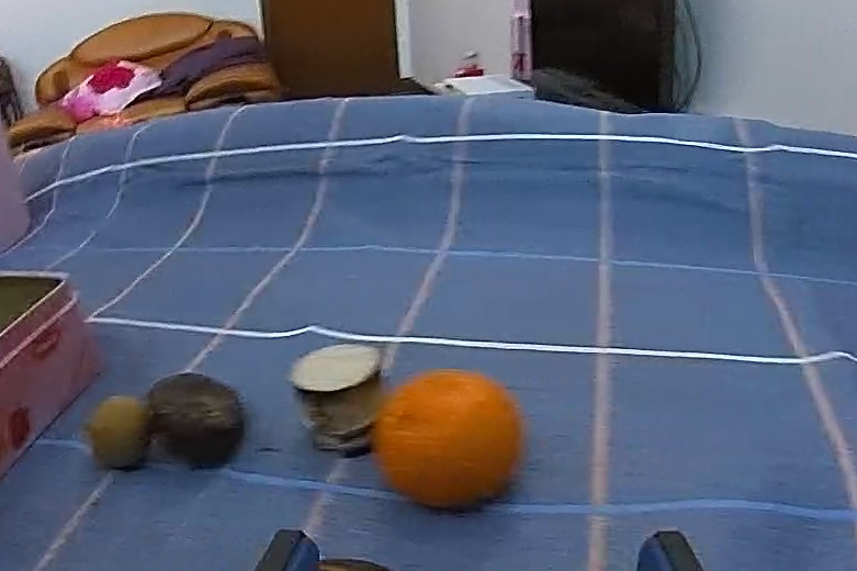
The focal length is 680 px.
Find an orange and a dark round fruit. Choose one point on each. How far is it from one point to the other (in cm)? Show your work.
Orange: pixel (451, 427), depth ~ 19.7 cm
Dark round fruit: pixel (194, 412), depth ~ 22.1 cm
Gap across the image ~ 9.1 cm
Depth gap = 22.1 - 19.7 = 2.4 cm
Straight-line distance = sqrt(gap across the image**2 + depth gap**2) = sqrt(9.1**2 + 2.4**2) = 9.4 cm
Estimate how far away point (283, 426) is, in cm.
24.8
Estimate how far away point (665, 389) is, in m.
0.256
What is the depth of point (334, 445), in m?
0.232
